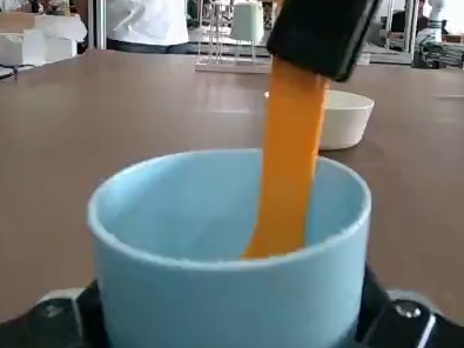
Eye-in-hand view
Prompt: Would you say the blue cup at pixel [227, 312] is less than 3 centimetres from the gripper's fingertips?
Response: no

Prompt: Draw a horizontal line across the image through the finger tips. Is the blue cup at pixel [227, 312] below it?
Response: yes

